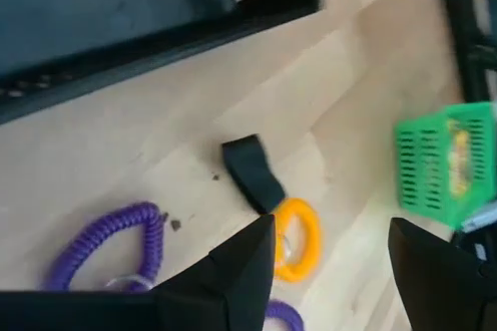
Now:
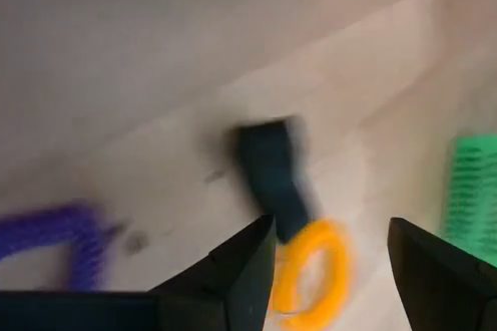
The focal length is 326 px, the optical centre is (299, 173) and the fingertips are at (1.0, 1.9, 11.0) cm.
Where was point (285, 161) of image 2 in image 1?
[263, 162]
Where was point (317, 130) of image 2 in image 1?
[279, 137]
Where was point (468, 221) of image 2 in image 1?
[417, 186]
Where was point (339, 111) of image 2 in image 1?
[293, 121]
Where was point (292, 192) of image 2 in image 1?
[271, 182]
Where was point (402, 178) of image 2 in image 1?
[354, 160]
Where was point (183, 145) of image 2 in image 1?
[192, 160]
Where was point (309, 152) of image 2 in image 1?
[275, 153]
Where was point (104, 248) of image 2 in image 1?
[161, 226]
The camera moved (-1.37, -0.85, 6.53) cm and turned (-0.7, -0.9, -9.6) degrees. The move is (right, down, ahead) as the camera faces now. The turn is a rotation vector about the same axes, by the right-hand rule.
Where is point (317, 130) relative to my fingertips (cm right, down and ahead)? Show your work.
Same point in image 1: (279, 137)
Lens distortion: small
With the camera's turn undone = (279, 137) rotated by (0.7, 0.9, 9.6) degrees = (291, 131)
Parallax in x = 291 - 317 = -26 px
Pixels from centre = 291 - 299 = -8 px
Depth = (focal length * move right - pixels from centre * move ahead) / parallax = (326 * (-1.37) - (-8) * 6.53) / (-26) = (-446.62 - (-52.24)) / (-26) = -394.38 / (-26) = 15.2 cm
Right of the camera = (x - centre x) * depth / focal length = (317 - 299) * 15.2 / 326 = 0.8 cm
Down from the camera = (y - centre y) * depth / focal length = (130 - 173) * 15.2 / 326 = -2.0 cm
From the fingertips = (right, down, depth) - fingertips = (0.8, -2.0, 15.2) - (1.0, 1.9, 11.0) = (-0.2, -3.9, 4.2) cm
Between the fingers? no
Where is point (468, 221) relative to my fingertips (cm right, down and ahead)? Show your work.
Same point in image 1: (417, 186)
Lens distortion: small
With the camera's turn undone = (417, 186) rotated by (0.7, 0.9, 9.6) degrees = (419, 202)
Parallax in x = 419 - 468 = -49 px
Pixels from centre = 419 - 299 = 120 px
Depth = (focal length * move right - pixels from centre * move ahead) / parallax = (326 * (-1.37) - 120 * 6.53) / (-49) = (-446.62 - 783.6) / (-49) = -1230.22 / (-49) = 25.1 cm
Right of the camera = (x - centre x) * depth / focal length = (468 - 299) * 25.1 / 326 = 13.0 cm
Down from the camera = (y - centre y) * depth / focal length = (221 - 173) * 25.1 / 326 = 3.7 cm
From the fingertips = (right, down, depth) - fingertips = (13.0, 3.7, 25.1) - (1.0, 1.9, 11.0) = (12.0, 1.8, 14.1) cm
Between the fingers? no
